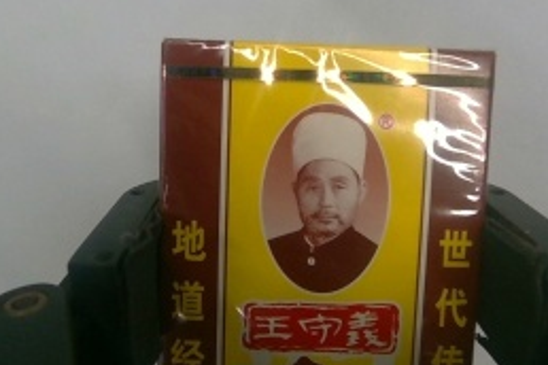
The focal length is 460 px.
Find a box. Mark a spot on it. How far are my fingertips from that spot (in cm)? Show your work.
Where the fingertips would meet: at (307, 211), depth ≈ 11.2 cm
Box: at (323, 158), depth ≈ 7.8 cm
Ahead = object depth - fingertip depth = 7.8 - 11.2 = -3.4 cm
Right of the fingertips ≈ 0.0 cm
Down from the fingertips ≈ -1.1 cm
Total distance = sqrt(ahead^2 + right^2 + down^2) = sqrt((-3.4)^2 + 0.0^2 + (-1.1)^2) = 3.6 cm
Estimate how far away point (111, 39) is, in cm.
15.7
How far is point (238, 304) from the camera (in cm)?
8.0
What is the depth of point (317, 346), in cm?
8.1
